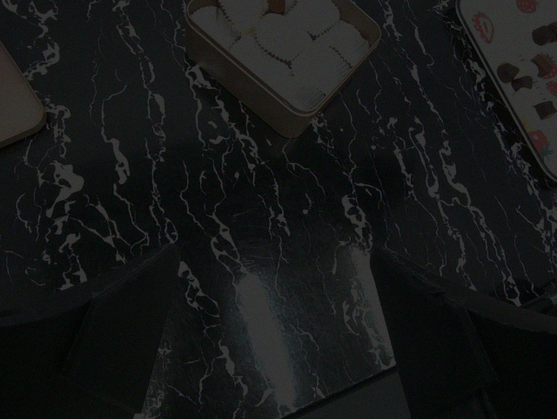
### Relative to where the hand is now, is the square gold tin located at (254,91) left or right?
left

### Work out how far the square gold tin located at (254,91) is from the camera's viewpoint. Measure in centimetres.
38.4

